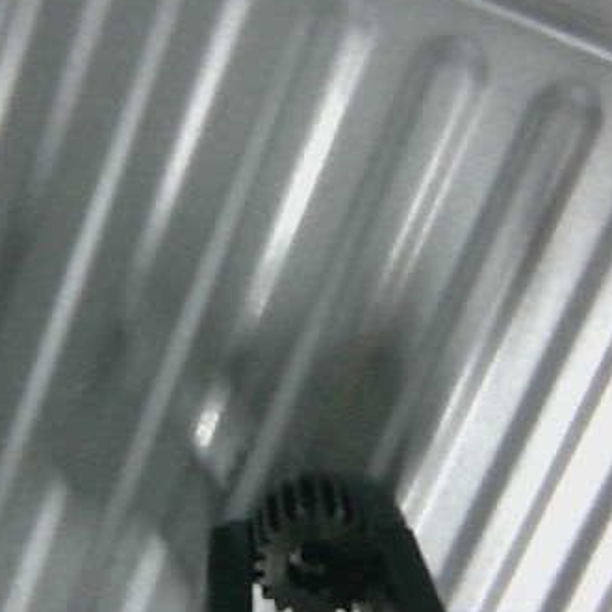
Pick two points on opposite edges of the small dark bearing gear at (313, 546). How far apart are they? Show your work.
Actual size ≈ 1.9 cm
Edges: (257, 550), (370, 542)
Size in pixels = √((370 − 257)² + (550 − 542)²) = 113 px
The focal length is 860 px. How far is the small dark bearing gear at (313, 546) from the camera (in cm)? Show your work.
Distance = focal length × actual size ÷ size in pixels = 860 × 1.9 ÷ 113 = 14.5 cm
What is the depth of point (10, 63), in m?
0.135
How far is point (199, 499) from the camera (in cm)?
15.1
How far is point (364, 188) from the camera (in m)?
0.141
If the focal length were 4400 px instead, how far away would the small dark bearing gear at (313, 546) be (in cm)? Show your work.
Distance = focal length × actual size ÷ size in pixels = 4400 × 1.9 ÷ 113 = 74.0 cm
